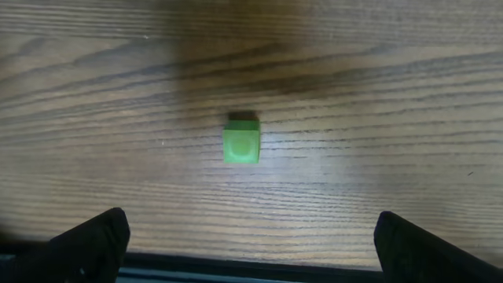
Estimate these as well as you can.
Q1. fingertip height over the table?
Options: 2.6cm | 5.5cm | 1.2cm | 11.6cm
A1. 11.6cm

